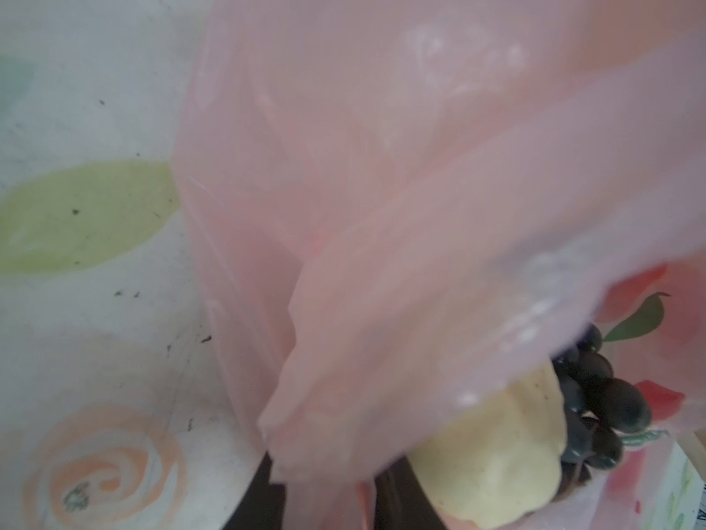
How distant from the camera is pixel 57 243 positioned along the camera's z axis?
7.6 centimetres

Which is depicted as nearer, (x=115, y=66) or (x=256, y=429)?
(x=115, y=66)

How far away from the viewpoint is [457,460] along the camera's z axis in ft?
0.302

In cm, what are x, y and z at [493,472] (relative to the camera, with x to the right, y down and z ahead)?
(4.1, 5.7, 9.2)

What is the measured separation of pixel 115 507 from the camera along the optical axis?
9.0 centimetres

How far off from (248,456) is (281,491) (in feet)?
0.189

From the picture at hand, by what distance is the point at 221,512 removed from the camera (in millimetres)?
107

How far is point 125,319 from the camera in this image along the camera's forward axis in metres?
0.086

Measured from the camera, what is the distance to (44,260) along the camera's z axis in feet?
0.246

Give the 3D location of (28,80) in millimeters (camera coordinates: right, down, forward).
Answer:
(-83, -44, 70)

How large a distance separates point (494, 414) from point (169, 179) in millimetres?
121

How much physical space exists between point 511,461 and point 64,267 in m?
0.139

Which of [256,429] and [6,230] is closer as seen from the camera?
[6,230]

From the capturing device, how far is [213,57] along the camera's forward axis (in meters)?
0.090

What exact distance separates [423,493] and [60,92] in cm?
12.8

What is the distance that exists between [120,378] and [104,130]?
68mm

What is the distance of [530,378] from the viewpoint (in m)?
0.107

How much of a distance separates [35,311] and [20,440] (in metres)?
0.033

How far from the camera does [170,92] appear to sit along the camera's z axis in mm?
86

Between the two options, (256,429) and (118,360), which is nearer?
(118,360)

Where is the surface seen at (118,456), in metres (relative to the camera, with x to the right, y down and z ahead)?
(-0.072, 0.055, 0.089)
